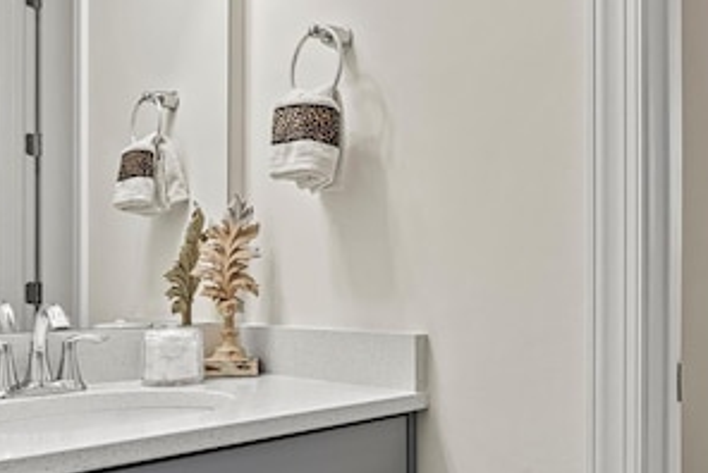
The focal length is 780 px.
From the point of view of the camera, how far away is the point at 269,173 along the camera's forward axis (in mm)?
1657

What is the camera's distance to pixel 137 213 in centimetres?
168

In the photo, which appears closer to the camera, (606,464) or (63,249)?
(606,464)

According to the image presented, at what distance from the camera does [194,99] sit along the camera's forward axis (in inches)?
69.6

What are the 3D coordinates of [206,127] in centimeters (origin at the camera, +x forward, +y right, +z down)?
(178, -31, -23)

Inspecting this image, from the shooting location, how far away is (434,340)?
1.34 meters

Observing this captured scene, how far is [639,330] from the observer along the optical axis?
1068mm

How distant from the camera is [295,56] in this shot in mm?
1587

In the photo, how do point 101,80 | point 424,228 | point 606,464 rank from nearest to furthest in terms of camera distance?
point 606,464 < point 424,228 < point 101,80

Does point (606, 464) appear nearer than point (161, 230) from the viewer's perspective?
Yes

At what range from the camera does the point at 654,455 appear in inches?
42.5

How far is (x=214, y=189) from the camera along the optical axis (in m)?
1.78

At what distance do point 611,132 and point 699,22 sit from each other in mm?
1105

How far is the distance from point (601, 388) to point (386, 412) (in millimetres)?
363

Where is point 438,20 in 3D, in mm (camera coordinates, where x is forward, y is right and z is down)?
(1368, 152, -371)

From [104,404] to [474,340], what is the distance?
26.6 inches

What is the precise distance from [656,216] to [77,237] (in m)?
1.08

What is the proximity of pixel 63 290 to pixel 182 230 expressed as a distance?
11.3 inches

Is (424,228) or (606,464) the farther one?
(424,228)

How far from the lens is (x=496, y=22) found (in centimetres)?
128

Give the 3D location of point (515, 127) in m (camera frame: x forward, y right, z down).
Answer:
(1.24, 0.26, -0.17)

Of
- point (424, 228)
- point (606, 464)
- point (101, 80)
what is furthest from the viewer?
point (101, 80)

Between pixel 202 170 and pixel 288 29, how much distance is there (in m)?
0.36
